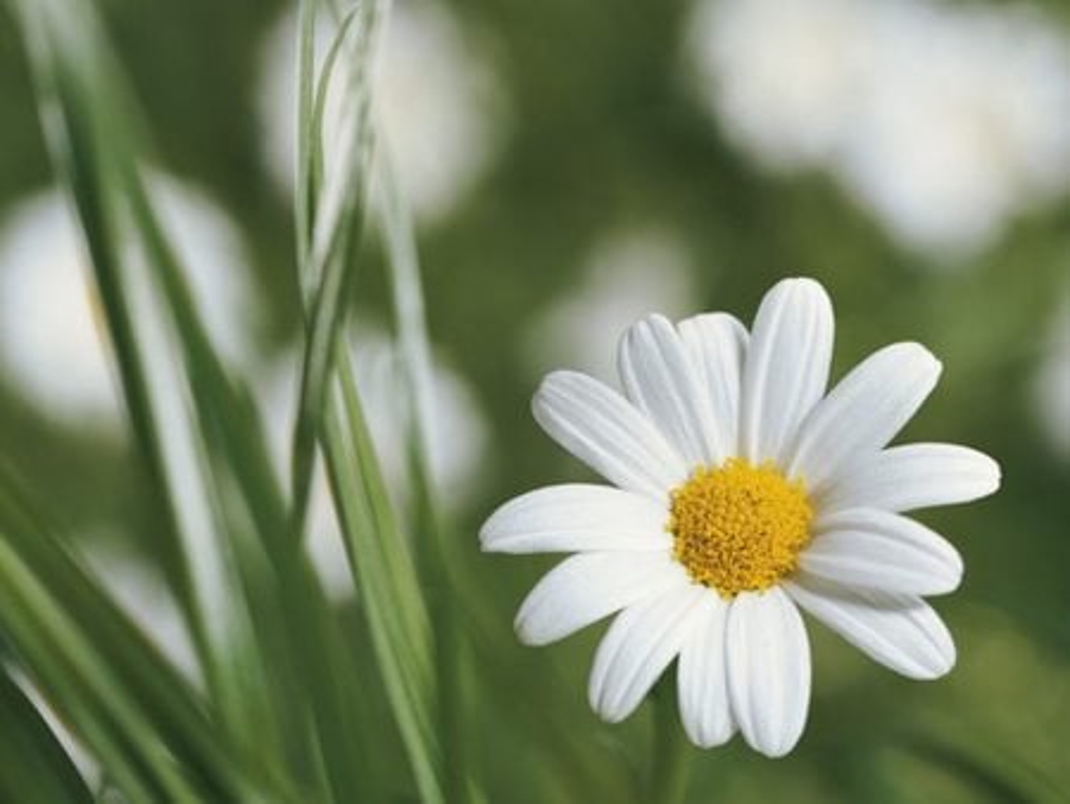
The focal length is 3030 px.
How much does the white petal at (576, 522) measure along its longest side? About 1.4 centimeters.
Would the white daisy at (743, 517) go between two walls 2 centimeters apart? No.
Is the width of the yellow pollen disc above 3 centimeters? No.
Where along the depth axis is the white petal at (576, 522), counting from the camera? About 23.6 centimeters.
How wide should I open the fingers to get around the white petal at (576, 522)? About 0.5 centimeters.
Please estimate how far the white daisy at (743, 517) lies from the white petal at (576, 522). About 1.3 centimeters.
